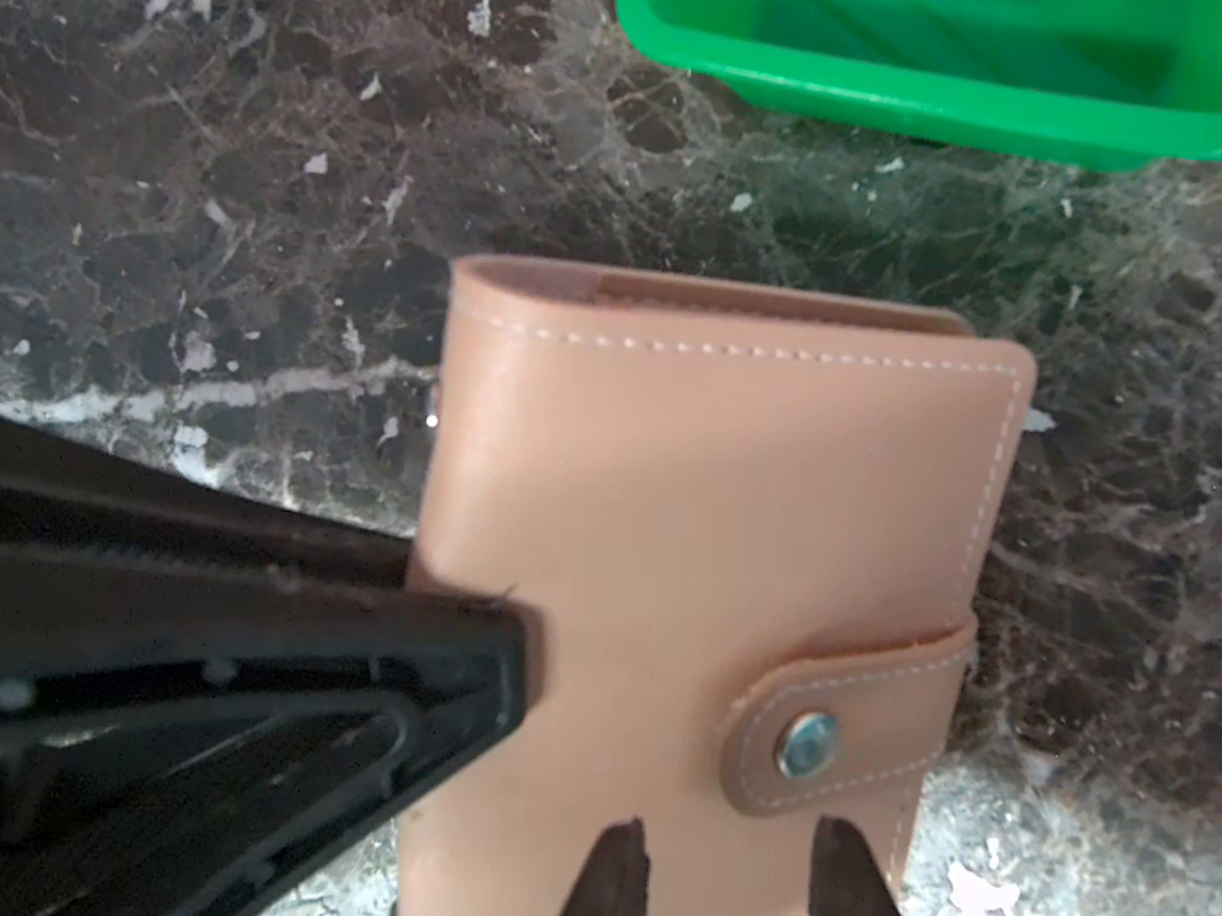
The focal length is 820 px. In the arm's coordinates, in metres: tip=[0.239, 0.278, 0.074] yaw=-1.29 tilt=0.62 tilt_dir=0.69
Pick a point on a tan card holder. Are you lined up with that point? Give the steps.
Tan card holder: at (700, 502)
Spot straight below the gripper: (741, 818)
Offset right in the picture ≈ -0.001 m
Offset up in the picture ≈ 0.039 m
Picture right, in the arm's axes = (cos(yaw), sin(yaw)) = (cos(-1.29), sin(-1.29)) = (0.277, -0.961)
Picture up, in the arm's axes = (-sin(yaw), cos(yaw)) = (0.961, 0.277)
Move = offset right × picture right + offset up × picture up = -0.001 × (0.277, -0.961) + 0.039 × (0.961, 0.277) = (0.037, 0.012) m
Target = tip + move = (0.239, 0.278) + (0.037, 0.012) = (0.276, 0.290) m
Distance to move = √(0.037² + 0.012²) = 0.039 m
Lined up (within 0.02 m)? 0.039 ≥ 0.02, so no
